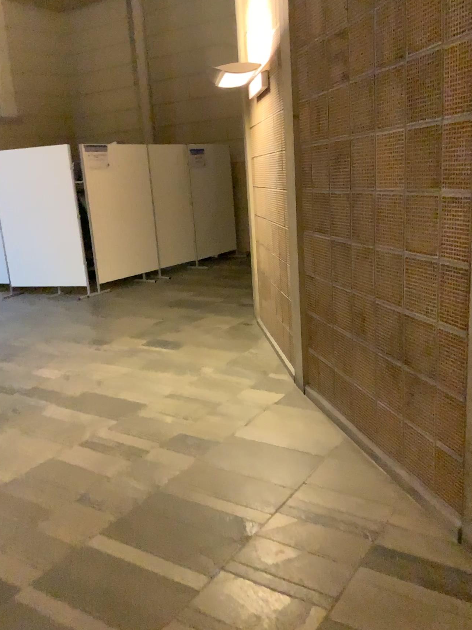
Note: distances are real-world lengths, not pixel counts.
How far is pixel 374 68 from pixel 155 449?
7.22 feet

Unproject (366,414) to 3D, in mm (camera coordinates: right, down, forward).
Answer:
(677, 514, 3021)

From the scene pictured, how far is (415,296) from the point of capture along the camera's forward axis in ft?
7.86

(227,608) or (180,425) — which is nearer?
(227,608)

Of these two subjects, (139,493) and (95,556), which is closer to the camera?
(95,556)

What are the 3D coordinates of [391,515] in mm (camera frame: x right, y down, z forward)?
(658, 850, 2470)

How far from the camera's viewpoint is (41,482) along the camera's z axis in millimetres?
2952

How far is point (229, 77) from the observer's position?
176 inches

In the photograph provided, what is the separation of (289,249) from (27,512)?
2284 mm

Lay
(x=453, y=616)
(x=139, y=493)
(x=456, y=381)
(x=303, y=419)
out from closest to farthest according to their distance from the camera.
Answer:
(x=453, y=616), (x=456, y=381), (x=139, y=493), (x=303, y=419)

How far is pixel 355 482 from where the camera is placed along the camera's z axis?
9.00ft

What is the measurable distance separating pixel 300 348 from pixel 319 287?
611 mm

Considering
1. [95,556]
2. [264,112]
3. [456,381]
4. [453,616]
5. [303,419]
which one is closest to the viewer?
[453,616]

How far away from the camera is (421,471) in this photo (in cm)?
254

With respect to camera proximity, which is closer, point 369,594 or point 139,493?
point 369,594

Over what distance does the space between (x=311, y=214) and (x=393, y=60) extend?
116 cm

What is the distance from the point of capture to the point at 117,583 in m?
2.17

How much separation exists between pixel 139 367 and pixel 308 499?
2326 millimetres

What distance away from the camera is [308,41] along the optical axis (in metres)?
3.09

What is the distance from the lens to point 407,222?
2388 millimetres

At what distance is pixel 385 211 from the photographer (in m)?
2.55

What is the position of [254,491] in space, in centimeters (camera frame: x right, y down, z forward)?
(9, 83, 274)

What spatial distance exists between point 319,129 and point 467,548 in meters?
2.12
